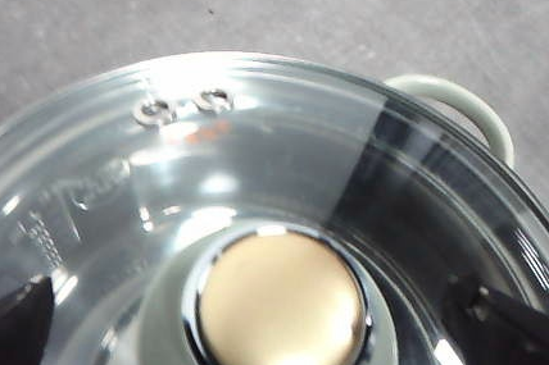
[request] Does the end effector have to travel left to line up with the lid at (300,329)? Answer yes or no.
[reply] no
